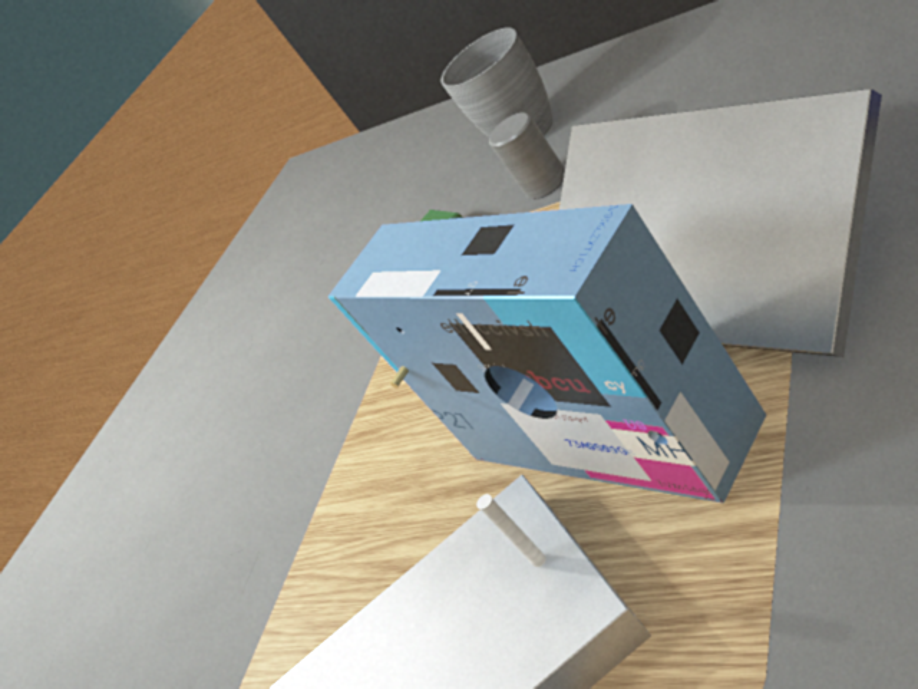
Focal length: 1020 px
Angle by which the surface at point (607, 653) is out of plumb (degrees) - 0°
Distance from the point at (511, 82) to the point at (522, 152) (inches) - 3 in
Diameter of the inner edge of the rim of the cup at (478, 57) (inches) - 2 in
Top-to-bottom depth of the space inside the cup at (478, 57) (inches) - 3 in
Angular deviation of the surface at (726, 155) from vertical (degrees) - 57°
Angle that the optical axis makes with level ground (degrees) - 31°
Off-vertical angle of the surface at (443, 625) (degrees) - 90°
